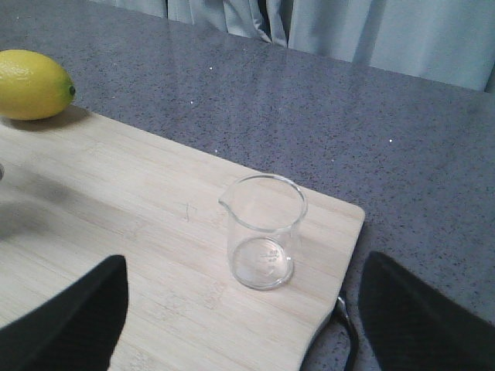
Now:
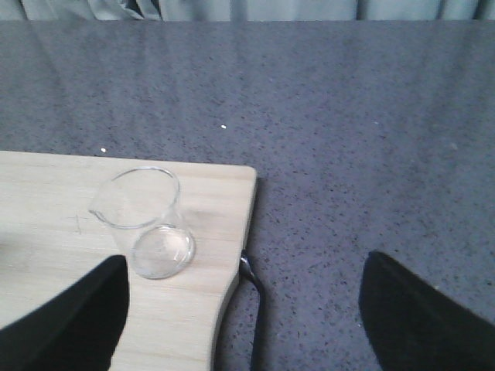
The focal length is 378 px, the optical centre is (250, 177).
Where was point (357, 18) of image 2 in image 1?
[486, 90]
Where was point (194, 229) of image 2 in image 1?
[294, 252]
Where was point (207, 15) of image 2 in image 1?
[331, 52]
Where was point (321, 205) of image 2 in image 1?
[426, 269]
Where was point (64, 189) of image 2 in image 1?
[179, 177]
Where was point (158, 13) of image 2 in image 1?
[286, 40]
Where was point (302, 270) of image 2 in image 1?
hidden
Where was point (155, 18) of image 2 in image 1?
[281, 43]
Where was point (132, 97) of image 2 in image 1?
[249, 110]
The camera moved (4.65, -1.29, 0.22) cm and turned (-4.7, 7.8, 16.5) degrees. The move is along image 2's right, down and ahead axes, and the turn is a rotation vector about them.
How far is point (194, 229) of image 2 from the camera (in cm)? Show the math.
In image 1: (294, 252)
Lens distortion: small
Without the rotation = (294, 252) rotated by (4.7, -7.8, -16.5) degrees = (257, 212)
Disparity in x = 257 - 194 = 63 px
Pixels from centre = 257 - 250 = 7 px
Depth = (focal length · move right - pixels from centre · move ahead) / disparity = (378 · 4.65 - 7 · 0.22) / 63 = (1757.7 - 1.54) / 63 = 1756.16 / 63 = 27.9 cm
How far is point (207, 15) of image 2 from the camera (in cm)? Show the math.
In image 1: (331, 52)
Lens distortion: small
Without the rotation = (331, 52) rotated by (4.7, -7.8, -16.5) degrees = (237, 8)
Disparity in x = 237 - 207 = 30 px
Pixels from centre = 237 - 250 = -13 px
Depth = (focal length · move right - pixels from centre · move ahead) / disparity = (378 · 4.65 - (-13) · 0.22) / 30 = (1757.7 - (-2.86)) / 30 = 1760.56 / 30 = 58.7 cm
